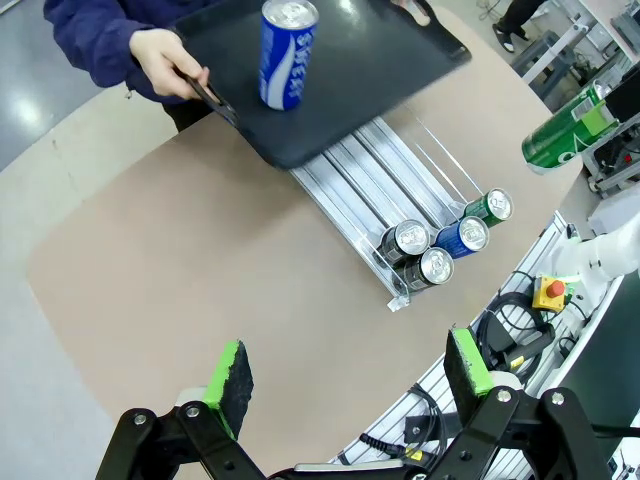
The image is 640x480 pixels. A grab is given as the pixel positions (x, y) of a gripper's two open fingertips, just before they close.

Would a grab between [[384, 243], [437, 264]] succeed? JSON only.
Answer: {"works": false, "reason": "finger_hits_object"}

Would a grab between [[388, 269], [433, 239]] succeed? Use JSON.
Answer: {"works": true}

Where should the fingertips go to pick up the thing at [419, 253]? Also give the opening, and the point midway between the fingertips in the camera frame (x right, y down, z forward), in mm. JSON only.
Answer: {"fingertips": [[429, 300], [435, 243]], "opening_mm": 87, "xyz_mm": [166, 40, 513]}

